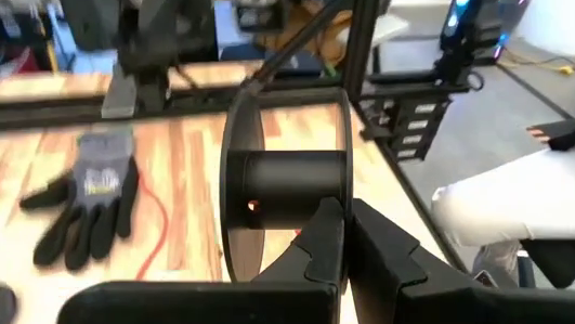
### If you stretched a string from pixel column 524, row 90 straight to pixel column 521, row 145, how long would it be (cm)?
70.5 centimetres

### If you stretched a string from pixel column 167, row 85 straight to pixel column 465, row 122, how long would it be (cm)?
191.1 centimetres

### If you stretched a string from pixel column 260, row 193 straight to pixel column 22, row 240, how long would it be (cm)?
45.1 centimetres

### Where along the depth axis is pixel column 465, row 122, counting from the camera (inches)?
80.2 inches

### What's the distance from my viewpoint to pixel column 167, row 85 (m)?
0.610 metres

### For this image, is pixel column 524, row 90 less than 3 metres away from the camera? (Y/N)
Y

